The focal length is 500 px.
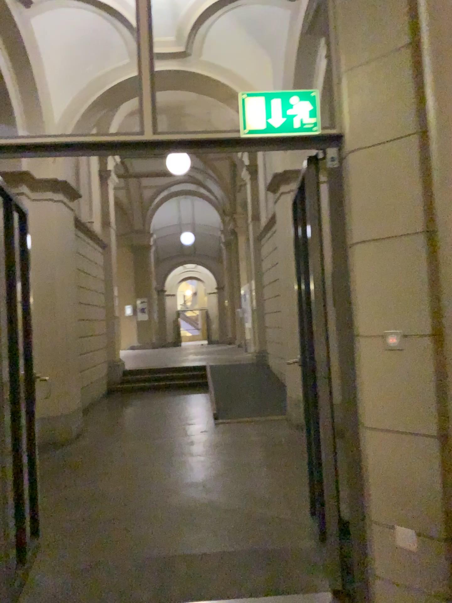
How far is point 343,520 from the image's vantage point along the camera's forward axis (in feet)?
7.66

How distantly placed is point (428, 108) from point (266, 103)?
816mm

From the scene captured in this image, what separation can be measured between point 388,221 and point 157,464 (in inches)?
132

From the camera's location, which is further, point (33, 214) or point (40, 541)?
point (33, 214)

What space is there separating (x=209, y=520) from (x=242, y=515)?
22cm

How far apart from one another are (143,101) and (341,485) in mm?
1996

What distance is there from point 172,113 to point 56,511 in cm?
280

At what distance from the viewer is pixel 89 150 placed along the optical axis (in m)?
2.30

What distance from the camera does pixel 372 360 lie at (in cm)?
216

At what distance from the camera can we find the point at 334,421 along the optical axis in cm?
242

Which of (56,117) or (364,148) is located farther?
(56,117)

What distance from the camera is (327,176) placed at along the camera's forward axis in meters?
2.44

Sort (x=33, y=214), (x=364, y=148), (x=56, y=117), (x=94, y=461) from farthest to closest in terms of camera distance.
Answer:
(x=94, y=461) → (x=33, y=214) → (x=56, y=117) → (x=364, y=148)

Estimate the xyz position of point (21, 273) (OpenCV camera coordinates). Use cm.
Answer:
(-120, -13, 297)

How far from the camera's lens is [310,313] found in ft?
9.10

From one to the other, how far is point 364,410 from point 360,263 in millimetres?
642

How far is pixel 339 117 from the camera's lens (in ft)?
7.49

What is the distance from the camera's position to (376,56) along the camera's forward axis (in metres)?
2.13

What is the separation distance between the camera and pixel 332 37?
2.35 meters

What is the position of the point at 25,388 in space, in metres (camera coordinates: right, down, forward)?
(-1.09, 0.51, 2.76)

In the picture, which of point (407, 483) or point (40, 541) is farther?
point (40, 541)

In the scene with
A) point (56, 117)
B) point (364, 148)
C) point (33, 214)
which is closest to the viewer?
point (364, 148)

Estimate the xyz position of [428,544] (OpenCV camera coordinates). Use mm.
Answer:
(791, 969, 1956)
